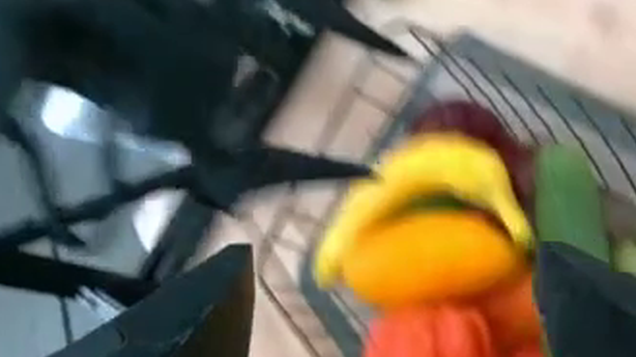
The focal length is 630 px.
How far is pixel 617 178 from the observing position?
0.412 metres

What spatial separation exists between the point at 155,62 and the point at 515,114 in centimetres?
32.4

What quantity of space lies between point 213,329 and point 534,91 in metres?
0.449

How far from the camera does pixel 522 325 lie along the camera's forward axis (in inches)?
14.50

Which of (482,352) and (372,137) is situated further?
(372,137)

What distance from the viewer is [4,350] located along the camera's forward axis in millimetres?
3546

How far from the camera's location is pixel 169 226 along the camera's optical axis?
826 millimetres

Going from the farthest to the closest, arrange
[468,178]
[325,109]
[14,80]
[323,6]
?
[325,109], [468,178], [323,6], [14,80]

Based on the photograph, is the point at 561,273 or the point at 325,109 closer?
the point at 561,273

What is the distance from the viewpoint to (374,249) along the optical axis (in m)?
0.402

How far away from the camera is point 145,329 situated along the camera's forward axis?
0.238 feet

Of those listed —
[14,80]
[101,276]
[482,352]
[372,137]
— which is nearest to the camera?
[14,80]

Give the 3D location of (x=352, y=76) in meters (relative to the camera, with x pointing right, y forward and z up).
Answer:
(0.037, 0.663, 0.109)

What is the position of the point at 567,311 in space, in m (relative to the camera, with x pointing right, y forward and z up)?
(0.037, 0.093, -0.020)

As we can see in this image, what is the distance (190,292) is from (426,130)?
37.7cm

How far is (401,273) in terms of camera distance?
38.4cm

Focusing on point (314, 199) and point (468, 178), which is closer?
point (468, 178)

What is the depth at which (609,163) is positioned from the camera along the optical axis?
0.419m

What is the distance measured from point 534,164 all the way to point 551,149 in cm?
3.3

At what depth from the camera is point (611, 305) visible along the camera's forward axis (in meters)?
0.080

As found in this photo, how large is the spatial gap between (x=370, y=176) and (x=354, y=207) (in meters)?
0.114

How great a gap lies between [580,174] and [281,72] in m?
0.450

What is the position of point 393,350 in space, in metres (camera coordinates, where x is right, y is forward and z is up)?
(0.042, 0.346, -0.094)
